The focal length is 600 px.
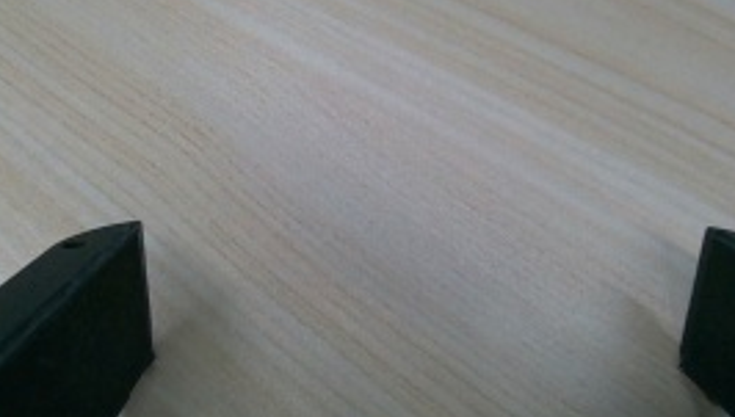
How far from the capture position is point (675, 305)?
0.344 ft

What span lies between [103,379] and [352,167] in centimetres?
6.0

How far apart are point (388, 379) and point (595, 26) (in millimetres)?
91

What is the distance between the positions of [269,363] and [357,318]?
1.6cm

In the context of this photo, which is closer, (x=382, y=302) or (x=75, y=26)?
(x=382, y=302)

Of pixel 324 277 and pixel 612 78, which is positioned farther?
pixel 612 78

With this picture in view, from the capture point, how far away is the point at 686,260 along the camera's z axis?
0.357ft

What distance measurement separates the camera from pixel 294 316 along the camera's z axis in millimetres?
102

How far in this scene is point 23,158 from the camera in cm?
11.5

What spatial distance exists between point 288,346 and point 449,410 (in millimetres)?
28

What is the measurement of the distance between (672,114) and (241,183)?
0.289 feet

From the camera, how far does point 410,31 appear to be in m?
0.132

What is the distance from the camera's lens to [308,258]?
0.107 metres

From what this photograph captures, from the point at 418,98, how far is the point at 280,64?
3.0cm

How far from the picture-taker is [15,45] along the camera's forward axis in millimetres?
129

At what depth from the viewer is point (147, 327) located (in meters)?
0.096

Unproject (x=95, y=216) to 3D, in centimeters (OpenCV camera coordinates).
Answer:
(-5.0, 0.2, 11.0)

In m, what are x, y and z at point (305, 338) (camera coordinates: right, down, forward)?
(-0.010, 0.022, 0.100)

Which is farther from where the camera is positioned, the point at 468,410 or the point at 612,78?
the point at 612,78

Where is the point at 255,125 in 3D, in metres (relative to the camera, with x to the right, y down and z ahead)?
(-0.022, -0.017, 0.120)

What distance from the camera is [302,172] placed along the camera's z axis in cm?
11.5
